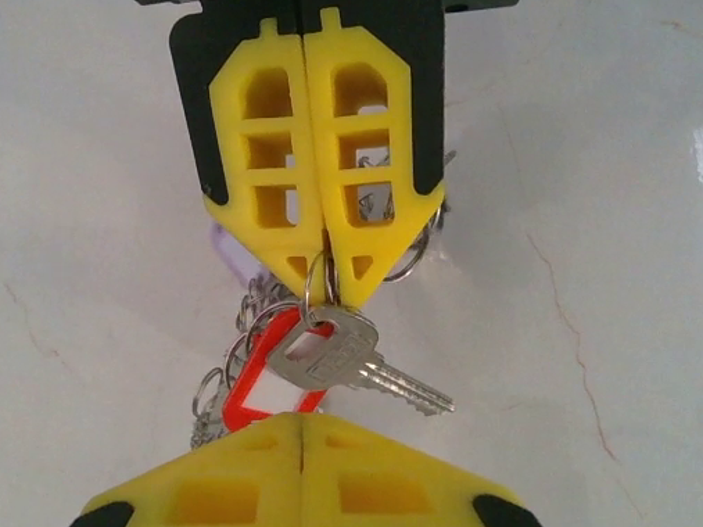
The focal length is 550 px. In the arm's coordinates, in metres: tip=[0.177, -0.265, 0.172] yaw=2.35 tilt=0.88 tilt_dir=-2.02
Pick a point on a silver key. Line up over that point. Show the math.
Silver key: pixel (345, 358)
Where the gripper would land: (444, 442)
Gap right in the image ≈ -0.004 m
Gap up in the image ≈ 0.019 m
Image right, in the arm's axes = (cos(yaw), sin(yaw)) = (cos(2.35), sin(2.35)) = (-0.703, 0.711)
Image up, in the arm's axes = (-sin(yaw), cos(yaw)) = (-0.711, -0.703)
Move = gap right * image right + gap up * image up = -0.004 * (-0.703, 0.711) + 0.019 * (-0.711, -0.703) = (-0.011, -0.016) m
New position = tip + move = (0.177, -0.265) + (-0.011, -0.016) = (0.166, -0.281) m
Distance to move = sqrt((-0.011)^2 + (-0.016)^2) = 0.019 m
Already lined up (within 0.02 m)? 0.019 < 0.02, so yes
